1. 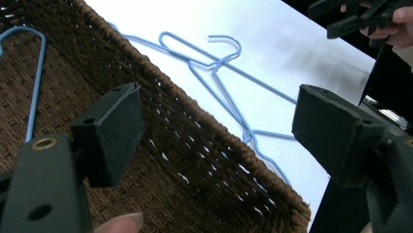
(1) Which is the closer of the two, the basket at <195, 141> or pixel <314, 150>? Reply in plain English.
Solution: In the depth comparison of the basket at <195, 141> and pixel <314, 150>, the closer one is pixel <314, 150>.
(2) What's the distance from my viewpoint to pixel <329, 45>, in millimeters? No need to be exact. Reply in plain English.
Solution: The distance from the camera to pixel <329, 45> is 500 millimeters.
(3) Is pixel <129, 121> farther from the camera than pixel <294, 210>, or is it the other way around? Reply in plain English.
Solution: Comparing pixel <129, 121> with pixel <294, 210>, the object at greater depth is pixel <294, 210>.
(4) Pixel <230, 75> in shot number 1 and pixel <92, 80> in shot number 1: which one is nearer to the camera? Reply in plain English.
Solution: For pixel <230, 75> in shot number 1 versus pixel <92, 80> in shot number 1, closer to the camera is pixel <92, 80> in shot number 1.
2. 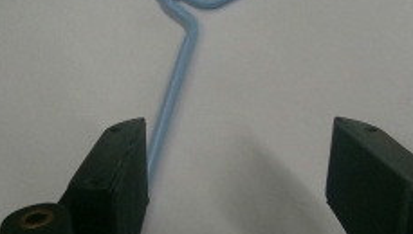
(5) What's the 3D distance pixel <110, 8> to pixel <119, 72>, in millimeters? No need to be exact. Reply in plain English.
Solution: The 3D distance between pixel <110, 8> and pixel <119, 72> comes to 30 millimeters.
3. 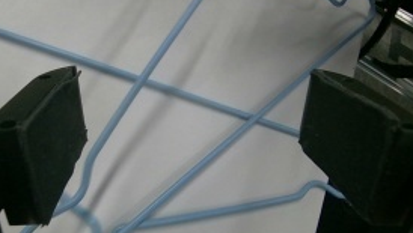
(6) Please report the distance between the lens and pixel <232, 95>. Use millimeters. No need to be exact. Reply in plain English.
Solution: The picture puts pixel <232, 95> at a depth of 252 millimeters.
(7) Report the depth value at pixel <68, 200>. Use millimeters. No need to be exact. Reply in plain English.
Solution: The z-distance from the camera to pixel <68, 200> is 178 millimeters.
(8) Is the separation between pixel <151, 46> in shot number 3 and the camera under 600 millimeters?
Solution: yep
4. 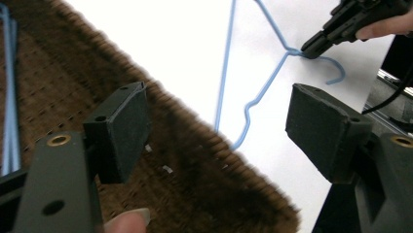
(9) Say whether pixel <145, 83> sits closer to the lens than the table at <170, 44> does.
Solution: yep
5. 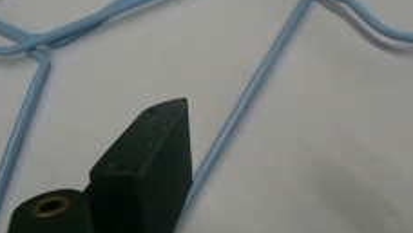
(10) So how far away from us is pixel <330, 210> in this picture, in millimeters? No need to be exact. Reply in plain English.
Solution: The distance from the camera to pixel <330, 210> is 142 millimeters.
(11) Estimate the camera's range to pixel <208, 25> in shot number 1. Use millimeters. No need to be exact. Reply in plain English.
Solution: Seen from the camera, pixel <208, 25> in shot number 1 lies at a depth of 405 millimeters.
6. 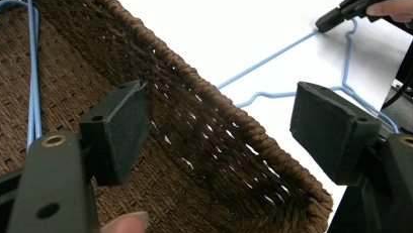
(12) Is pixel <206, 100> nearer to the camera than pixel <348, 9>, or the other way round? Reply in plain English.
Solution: Of pixel <348, 9> and pixel <206, 100>, nearest the camera position is pixel <206, 100>.
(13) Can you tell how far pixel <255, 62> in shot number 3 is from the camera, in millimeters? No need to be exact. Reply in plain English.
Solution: Pixel <255, 62> in shot number 3 lies at roughly 274 millimeters from the camera.
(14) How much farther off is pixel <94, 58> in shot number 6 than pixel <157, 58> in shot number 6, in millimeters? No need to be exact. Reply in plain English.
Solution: The offset in depth of pixel <94, 58> in shot number 6 relative to pixel <157, 58> in shot number 6 is 95 millimeters.
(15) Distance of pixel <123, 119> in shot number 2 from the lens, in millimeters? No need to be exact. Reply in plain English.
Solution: The depth of pixel <123, 119> in shot number 2 is 148 millimeters.
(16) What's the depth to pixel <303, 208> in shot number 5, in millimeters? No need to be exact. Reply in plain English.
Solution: Along the camera's viewing axis, pixel <303, 208> in shot number 5 is 145 millimeters out.
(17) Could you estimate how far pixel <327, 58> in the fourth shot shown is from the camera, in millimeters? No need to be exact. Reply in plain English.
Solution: The scene depth at pixel <327, 58> in the fourth shot shown is 359 millimeters.
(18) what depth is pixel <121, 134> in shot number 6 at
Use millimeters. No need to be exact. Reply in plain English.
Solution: Relative to the camera, pixel <121, 134> in shot number 6 sits at a depth of 83 millimeters.
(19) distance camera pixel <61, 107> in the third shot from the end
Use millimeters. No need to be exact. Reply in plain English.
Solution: The z-distance from the camera to pixel <61, 107> in the third shot from the end is 219 millimeters.
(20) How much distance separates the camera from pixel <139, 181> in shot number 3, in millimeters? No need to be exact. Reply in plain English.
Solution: Along the camera's viewing axis, pixel <139, 181> in shot number 3 is 199 millimeters out.
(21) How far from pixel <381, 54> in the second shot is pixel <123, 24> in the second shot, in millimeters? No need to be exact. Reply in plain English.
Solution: The 3D distance between pixel <123, 24> in the second shot and pixel <381, 54> in the second shot comes to 101 millimeters.
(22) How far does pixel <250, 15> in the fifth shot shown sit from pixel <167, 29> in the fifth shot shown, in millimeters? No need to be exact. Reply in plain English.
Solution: The vector from pixel <167, 29> in the fifth shot shown to pixel <250, 15> in the fifth shot shown has a length of 41 millimeters.
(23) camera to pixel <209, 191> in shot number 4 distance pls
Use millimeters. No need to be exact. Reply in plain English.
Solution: The depth of pixel <209, 191> in shot number 4 is 151 millimeters.
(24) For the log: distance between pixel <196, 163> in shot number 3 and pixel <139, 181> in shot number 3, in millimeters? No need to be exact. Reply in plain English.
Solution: As the crow flies, pixel <196, 163> in shot number 3 to pixel <139, 181> in shot number 3 is 41 millimeters.
